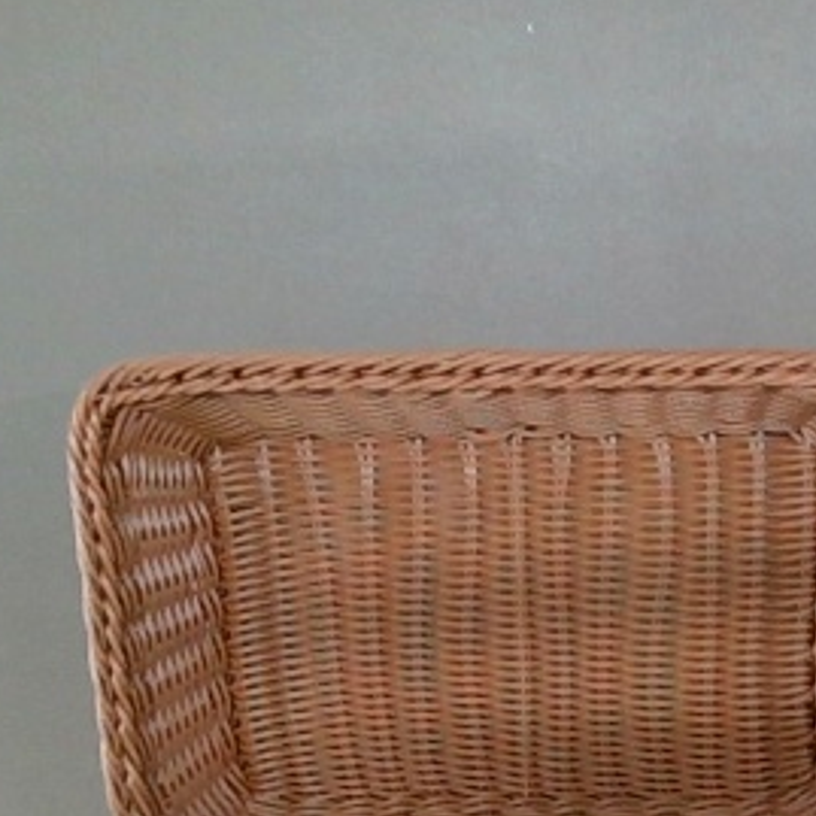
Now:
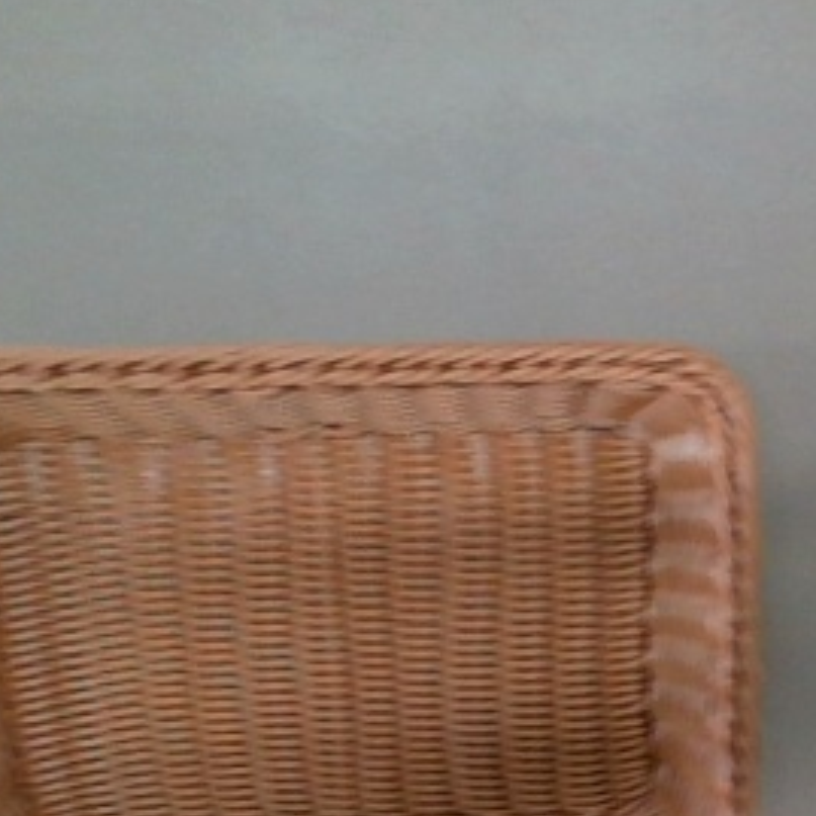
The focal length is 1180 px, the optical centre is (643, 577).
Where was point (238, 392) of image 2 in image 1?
[454, 394]
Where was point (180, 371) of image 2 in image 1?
[406, 374]
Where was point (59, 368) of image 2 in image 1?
[302, 370]
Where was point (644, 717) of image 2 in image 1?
[809, 708]
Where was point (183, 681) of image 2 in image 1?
[386, 661]
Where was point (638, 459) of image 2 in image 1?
[812, 463]
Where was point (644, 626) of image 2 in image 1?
[812, 621]
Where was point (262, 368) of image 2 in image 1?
[479, 372]
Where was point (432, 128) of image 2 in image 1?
[630, 157]
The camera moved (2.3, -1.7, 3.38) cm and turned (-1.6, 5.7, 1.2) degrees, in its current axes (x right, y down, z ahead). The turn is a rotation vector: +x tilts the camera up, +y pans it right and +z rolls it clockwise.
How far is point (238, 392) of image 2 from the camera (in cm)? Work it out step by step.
Match in image 1: (454, 394)
Lens distortion: small
With the camera's turn undone = (454, 394) rotated by (1.6, -5.7, -1.2) degrees = (326, 361)
Parallax in x = 326 - 238 = 88 px
Pixels from centre = 326 - 643 = -317 px
Depth = (focal length * move right - pixels from centre * move ahead) / parallax = (1180 * 2.3 - (-317) * 3.38) / 88 = (2714 - (-1071.46)) / 88 = 3785.46 / 88 = 43.0 cm
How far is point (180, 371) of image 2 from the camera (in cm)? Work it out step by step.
Match in image 1: (406, 374)
Lens distortion: small
With the camera's turn undone = (406, 374) rotated by (1.6, -5.7, -1.2) degrees = (275, 341)
Parallax in x = 275 - 180 = 95 px
Pixels from centre = 275 - 643 = -368 px
Depth = (focal length * move right - pixels from centre * move ahead) / parallax = (1180 * 2.3 - (-368) * 3.38) / 95 = (2714 - (-1243.84)) / 95 = 3957.84 / 95 = 41.7 cm
